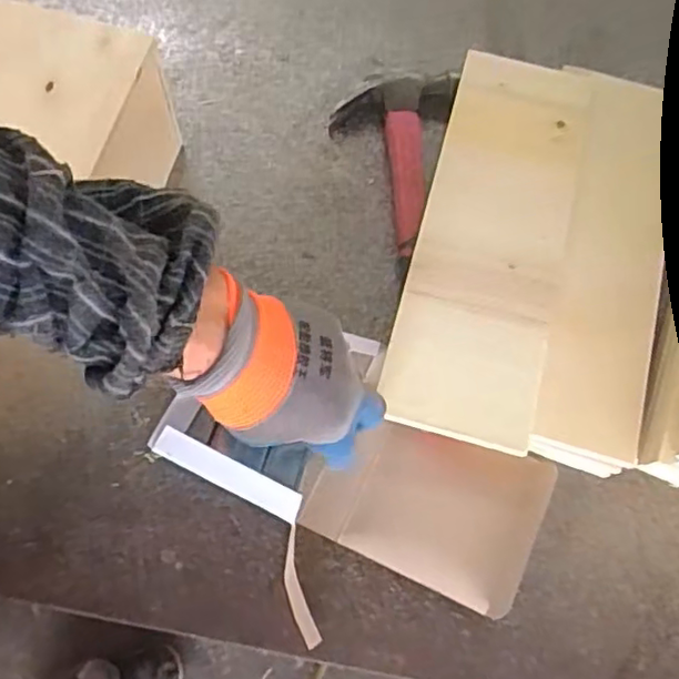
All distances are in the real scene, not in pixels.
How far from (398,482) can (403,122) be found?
1.029ft

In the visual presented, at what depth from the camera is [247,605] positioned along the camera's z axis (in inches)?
19.09

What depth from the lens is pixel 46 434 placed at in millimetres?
513

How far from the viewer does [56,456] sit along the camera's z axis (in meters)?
0.510

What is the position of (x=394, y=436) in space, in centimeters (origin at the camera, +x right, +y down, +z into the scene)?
(4.1, 7.2, 50.4)

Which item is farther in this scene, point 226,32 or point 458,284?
point 226,32

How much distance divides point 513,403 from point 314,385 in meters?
0.169

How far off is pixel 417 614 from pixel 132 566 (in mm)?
208

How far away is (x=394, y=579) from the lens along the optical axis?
490 millimetres

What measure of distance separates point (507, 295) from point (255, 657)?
939mm

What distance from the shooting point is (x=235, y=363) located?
373 millimetres

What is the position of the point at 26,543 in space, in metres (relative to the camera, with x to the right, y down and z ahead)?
(-0.227, 0.147, 0.490)

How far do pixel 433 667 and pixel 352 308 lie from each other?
0.896ft

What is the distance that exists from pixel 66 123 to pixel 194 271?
7.83 inches

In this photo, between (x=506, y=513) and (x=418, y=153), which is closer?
(x=506, y=513)

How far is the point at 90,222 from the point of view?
0.323 m

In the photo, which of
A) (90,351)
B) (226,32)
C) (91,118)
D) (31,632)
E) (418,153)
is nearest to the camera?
(90,351)

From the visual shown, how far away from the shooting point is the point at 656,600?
49.5 cm

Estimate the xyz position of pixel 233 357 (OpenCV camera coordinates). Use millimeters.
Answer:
(-58, 10, 372)

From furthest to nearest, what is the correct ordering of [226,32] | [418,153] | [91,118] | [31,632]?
1. [31,632]
2. [226,32]
3. [418,153]
4. [91,118]

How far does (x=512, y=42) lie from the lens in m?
0.681

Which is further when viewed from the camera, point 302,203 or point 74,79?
point 302,203

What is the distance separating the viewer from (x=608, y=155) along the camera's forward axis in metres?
0.572
